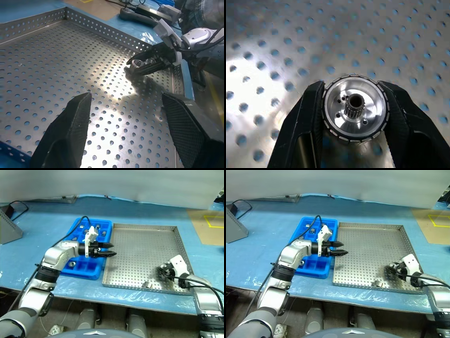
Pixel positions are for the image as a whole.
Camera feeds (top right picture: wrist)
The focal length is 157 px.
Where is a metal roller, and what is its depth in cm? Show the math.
Position in the image: (354, 110)
Edges: (355, 75), (355, 141)
Size in pixels = 141 - 75 = 66 px
Actual size ≈ 3.6 cm
Depth = focal length · actual size / size in pixels = 157 · 3.6 / 66 = 8.6 cm
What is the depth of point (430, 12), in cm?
15.9
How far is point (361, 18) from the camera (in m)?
0.151
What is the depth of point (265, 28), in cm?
14.1
